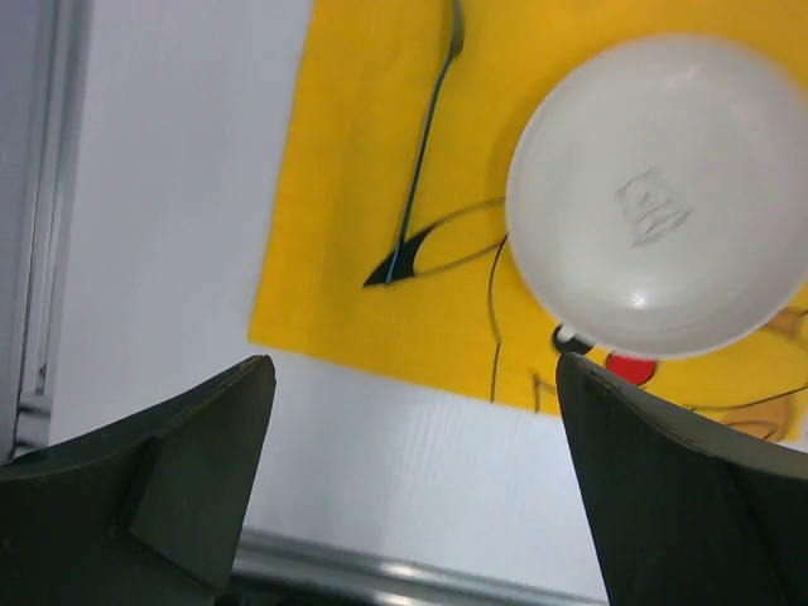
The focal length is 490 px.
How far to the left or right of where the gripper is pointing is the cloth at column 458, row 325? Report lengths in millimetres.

right by 32

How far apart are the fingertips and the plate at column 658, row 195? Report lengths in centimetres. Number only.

25.9

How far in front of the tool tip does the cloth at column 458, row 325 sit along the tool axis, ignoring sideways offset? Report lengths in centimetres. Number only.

13.2

